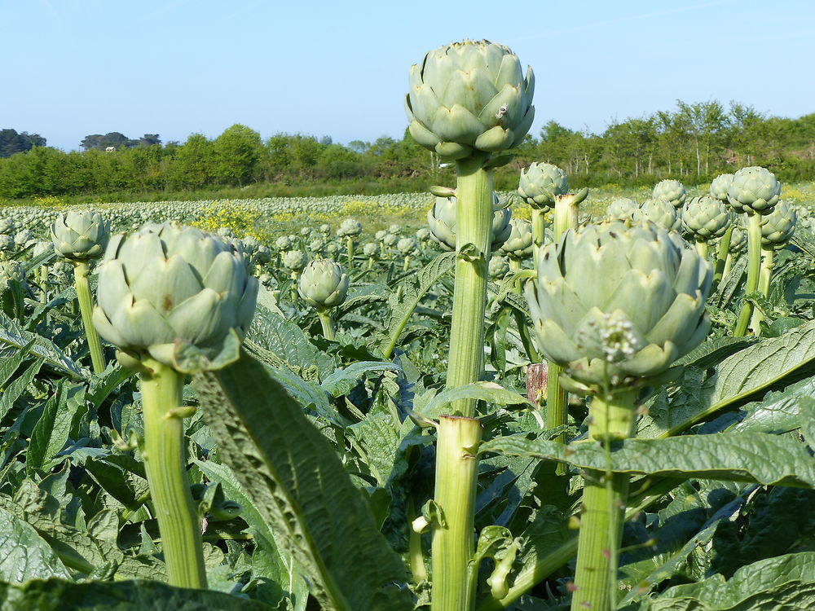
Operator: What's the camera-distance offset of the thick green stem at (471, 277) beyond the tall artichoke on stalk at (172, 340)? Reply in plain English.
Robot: About 23.8 centimeters further away.
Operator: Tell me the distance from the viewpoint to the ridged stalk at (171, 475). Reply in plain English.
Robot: It's about 75.7 centimeters away.
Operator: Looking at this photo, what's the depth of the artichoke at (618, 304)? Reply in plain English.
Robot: Roughly 78.6 centimeters.
